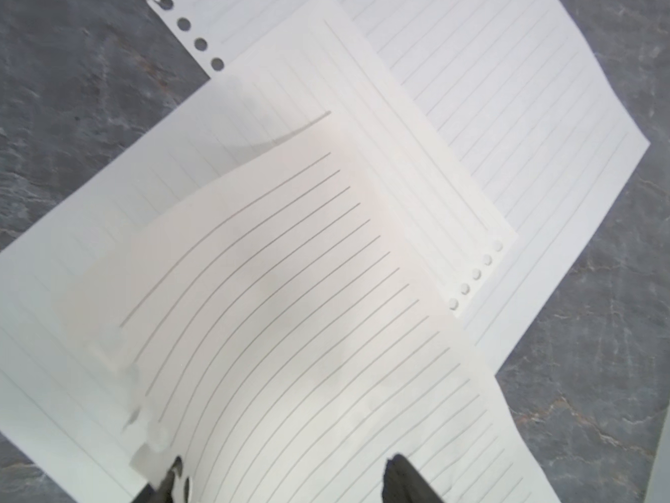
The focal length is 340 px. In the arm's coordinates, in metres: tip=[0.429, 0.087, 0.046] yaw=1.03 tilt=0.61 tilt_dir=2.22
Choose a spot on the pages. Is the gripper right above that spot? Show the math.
Pages: pixel (305, 361)
Where the gripper would land: (263, 420)
Gap right in the picture ≈ 0.017 m
Gap up in the picture ≈ 0.021 m
Picture right, in the arm's axes = (cos(yaw), sin(yaw)) = (cos(1.03), sin(1.03)) = (0.515, 0.857)
Picture up, in the arm's axes = (-sin(yaw), cos(yaw)) = (-0.857, 0.515)
Move = gap right × picture right + gap up × picture up = 0.017 × (0.515, 0.857) + 0.021 × (-0.857, 0.515) = (-0.009, 0.025) m
New position = tip + move = (0.429, 0.087) + (-0.009, 0.025) = (0.420, 0.112) m
Distance to move = √((-0.009)² + 0.025²) = 0.027 m
Lined up (within 0.02 m)? 0.027 ≥ 0.02, so no
